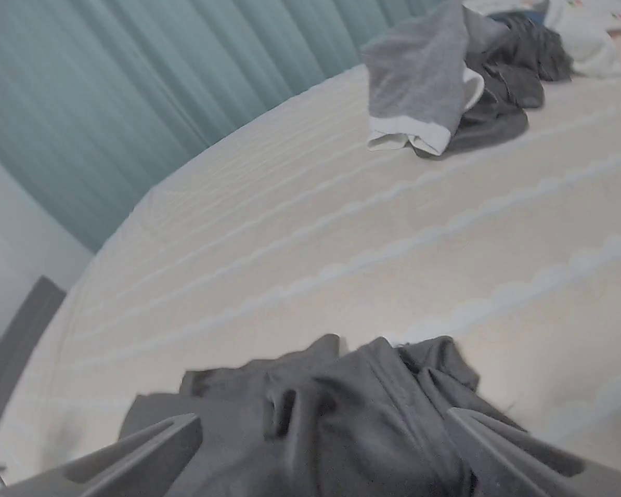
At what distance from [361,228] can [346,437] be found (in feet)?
0.58

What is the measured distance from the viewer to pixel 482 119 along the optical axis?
0.796 ft

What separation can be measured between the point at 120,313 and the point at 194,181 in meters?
0.54

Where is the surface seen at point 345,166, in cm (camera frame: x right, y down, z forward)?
(4.6, -10.9, 35.4)

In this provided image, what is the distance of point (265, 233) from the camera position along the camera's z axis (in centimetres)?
33.0

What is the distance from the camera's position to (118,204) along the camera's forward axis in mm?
1803

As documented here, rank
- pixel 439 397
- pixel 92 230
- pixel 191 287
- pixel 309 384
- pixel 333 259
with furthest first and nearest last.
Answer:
pixel 92 230, pixel 191 287, pixel 333 259, pixel 309 384, pixel 439 397

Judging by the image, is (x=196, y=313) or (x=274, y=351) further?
(x=196, y=313)

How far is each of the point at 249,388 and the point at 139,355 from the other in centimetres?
21.1

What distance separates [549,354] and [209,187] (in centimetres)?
69.2

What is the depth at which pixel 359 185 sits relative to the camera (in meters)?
0.30

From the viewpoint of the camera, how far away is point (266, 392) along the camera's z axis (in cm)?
15.3

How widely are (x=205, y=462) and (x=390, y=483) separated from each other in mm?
116

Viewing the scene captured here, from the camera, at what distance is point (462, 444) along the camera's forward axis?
68 mm

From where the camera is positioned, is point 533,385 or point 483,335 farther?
point 483,335

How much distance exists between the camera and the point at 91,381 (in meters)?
0.30

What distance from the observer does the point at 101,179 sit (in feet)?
5.43

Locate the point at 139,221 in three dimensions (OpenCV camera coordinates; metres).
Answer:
(-0.627, -0.113, 0.898)

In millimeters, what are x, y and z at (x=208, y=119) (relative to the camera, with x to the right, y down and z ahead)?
(-592, -761, 1470)

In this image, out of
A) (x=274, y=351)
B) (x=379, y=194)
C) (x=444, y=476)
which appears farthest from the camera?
(x=379, y=194)

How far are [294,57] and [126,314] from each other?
142.2cm

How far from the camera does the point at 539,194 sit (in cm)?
17.4

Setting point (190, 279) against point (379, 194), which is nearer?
point (379, 194)
